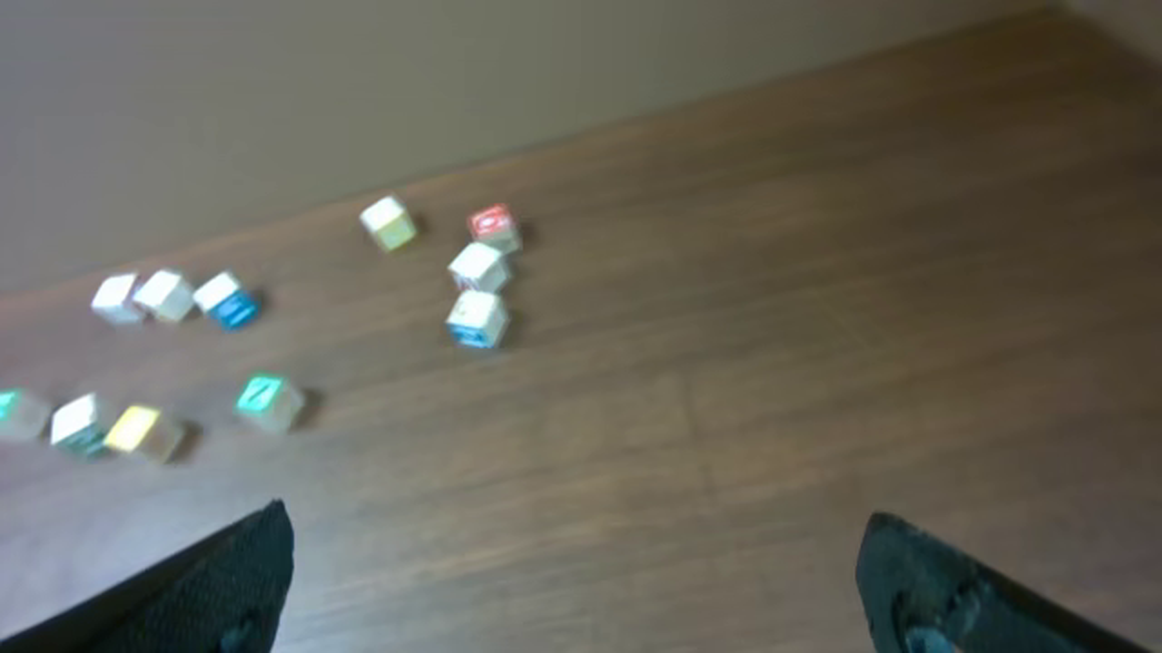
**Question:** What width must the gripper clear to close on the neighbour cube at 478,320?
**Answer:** 4.1 cm

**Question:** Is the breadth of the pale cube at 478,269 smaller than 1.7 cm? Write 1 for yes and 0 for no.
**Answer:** 0

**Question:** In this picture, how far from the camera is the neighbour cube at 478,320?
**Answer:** 43.4 cm

